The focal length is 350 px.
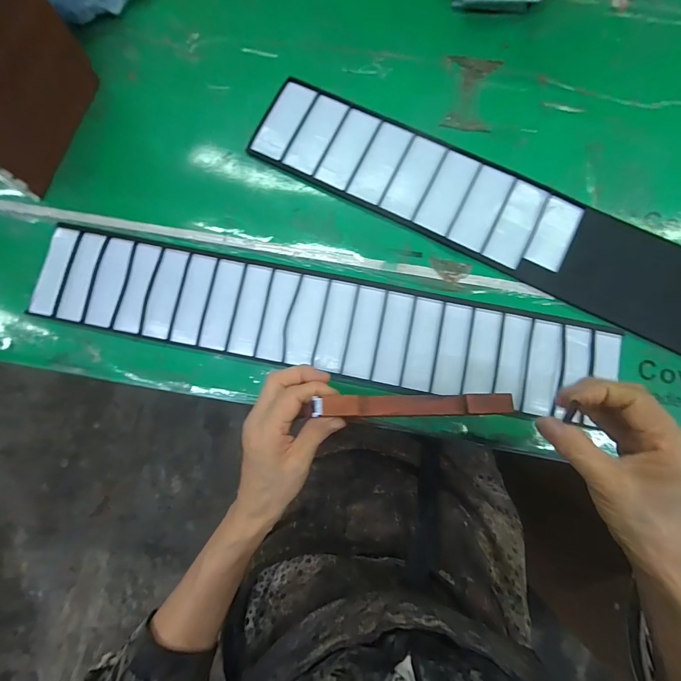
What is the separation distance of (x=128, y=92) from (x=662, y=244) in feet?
1.893

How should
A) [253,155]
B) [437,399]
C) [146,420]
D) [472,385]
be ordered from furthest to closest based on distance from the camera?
1. [146,420]
2. [253,155]
3. [472,385]
4. [437,399]

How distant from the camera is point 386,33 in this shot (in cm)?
39.9

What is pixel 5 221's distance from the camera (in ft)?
1.188

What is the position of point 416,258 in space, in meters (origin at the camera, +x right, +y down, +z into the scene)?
(0.075, -0.081, 0.347)

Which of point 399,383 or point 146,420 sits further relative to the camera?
point 146,420

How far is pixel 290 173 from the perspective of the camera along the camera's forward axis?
36.0 centimetres

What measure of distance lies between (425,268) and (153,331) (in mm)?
272

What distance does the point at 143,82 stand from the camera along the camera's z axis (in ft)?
1.255

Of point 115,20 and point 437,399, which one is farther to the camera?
point 115,20

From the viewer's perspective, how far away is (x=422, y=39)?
0.394 m

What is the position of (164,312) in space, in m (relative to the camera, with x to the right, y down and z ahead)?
(-0.172, -0.028, 0.342)

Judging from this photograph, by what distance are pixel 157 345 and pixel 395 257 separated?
248mm

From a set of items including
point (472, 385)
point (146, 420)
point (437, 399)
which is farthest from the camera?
point (146, 420)

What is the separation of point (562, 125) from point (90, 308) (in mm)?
513

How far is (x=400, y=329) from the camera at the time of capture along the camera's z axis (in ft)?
1.107

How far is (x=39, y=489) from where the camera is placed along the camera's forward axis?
3.363ft

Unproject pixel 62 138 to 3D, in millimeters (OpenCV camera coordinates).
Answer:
(-291, -212, 366)

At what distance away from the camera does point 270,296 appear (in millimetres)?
342

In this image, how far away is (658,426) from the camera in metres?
0.201

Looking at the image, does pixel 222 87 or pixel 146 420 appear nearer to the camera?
pixel 222 87

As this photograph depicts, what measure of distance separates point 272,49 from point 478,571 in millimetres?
599

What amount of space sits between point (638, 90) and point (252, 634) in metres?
0.682
